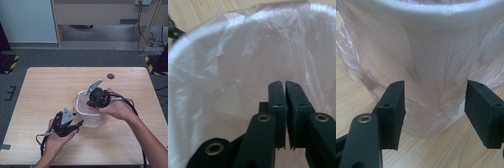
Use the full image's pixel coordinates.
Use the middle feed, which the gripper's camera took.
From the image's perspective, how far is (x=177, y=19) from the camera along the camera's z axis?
28.1 centimetres

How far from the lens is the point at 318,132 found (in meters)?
0.058

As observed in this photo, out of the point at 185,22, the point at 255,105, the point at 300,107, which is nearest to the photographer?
the point at 300,107

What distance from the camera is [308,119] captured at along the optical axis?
0.070m

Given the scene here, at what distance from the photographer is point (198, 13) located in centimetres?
28.3

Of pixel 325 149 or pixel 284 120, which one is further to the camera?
pixel 284 120

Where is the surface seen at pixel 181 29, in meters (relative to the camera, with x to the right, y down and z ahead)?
(-0.119, -0.094, 0.274)

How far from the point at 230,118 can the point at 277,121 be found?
164mm

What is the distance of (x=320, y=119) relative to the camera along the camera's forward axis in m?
0.067

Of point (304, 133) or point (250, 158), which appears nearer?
point (250, 158)

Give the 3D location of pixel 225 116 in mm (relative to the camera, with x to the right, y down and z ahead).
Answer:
(-38, 48, 231)

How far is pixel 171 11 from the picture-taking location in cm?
28.5

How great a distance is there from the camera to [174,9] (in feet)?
0.939

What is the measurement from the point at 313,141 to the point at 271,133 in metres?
0.019

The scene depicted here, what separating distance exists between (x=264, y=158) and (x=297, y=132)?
1.33 inches

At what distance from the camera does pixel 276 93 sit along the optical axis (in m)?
0.093

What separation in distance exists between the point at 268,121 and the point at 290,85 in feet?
0.140

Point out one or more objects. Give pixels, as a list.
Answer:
- liner [237,66]
